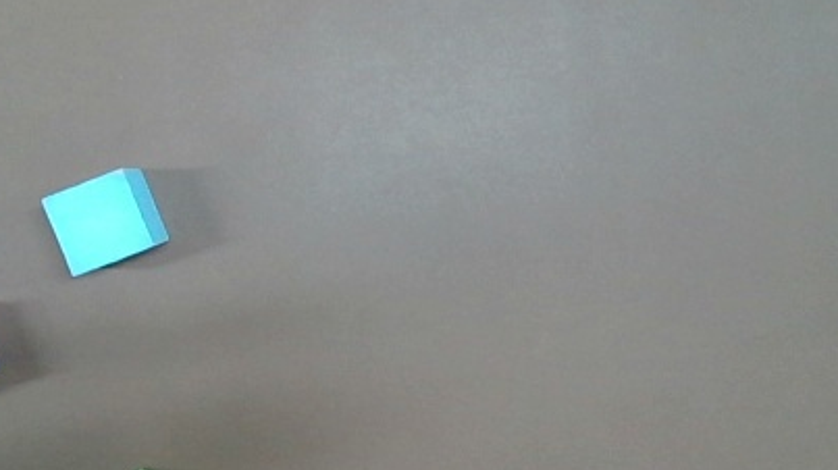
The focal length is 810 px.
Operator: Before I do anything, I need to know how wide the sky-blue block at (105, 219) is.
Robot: about 71 millimeters
